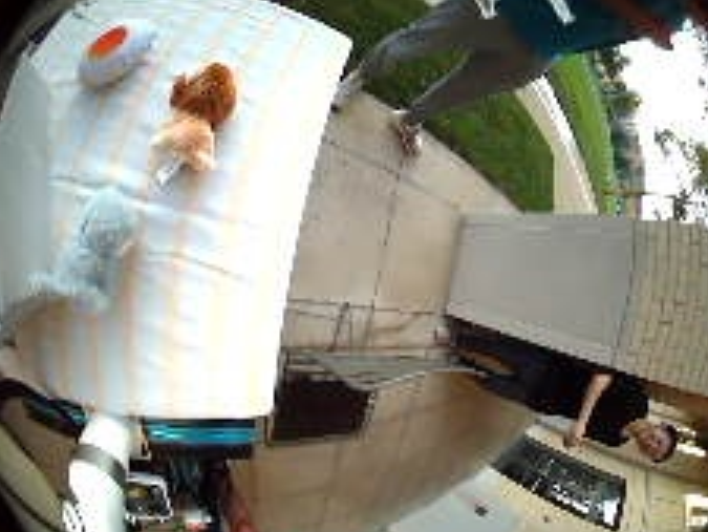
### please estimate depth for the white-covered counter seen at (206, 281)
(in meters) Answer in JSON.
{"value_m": 0.3}

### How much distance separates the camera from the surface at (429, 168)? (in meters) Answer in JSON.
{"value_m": 1.6}

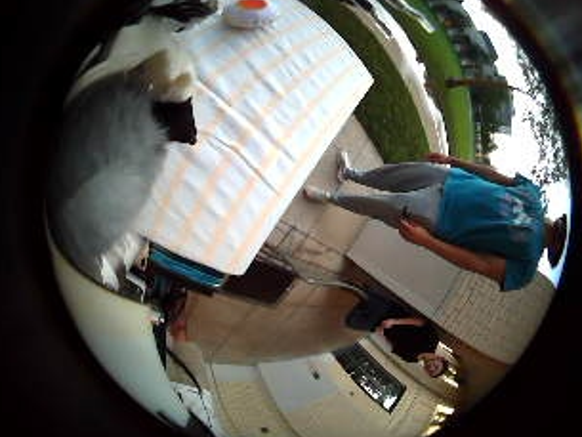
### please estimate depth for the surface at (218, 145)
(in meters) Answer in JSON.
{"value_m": 0.2}

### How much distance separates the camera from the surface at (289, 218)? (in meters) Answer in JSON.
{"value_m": 1.2}

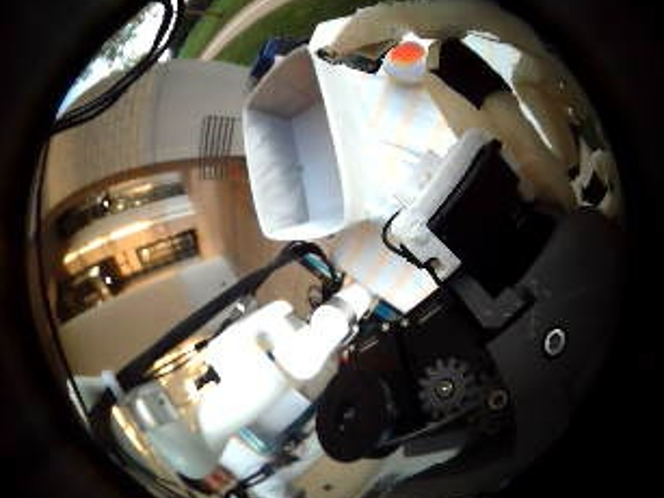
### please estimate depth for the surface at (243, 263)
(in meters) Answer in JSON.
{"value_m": 3.0}

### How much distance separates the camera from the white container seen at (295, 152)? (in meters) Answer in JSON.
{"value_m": 0.4}

